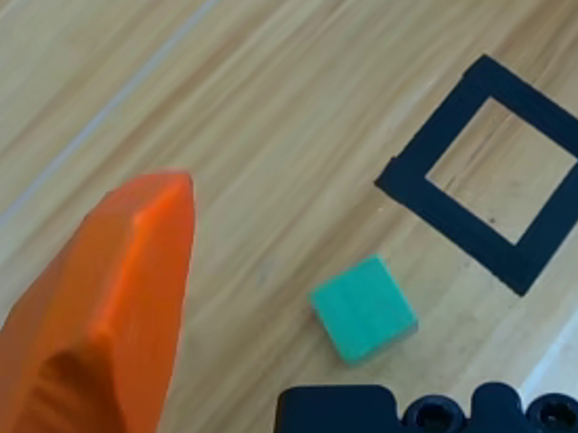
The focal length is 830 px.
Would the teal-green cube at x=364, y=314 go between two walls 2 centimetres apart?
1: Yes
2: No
2
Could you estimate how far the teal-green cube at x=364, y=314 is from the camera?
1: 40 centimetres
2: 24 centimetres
1
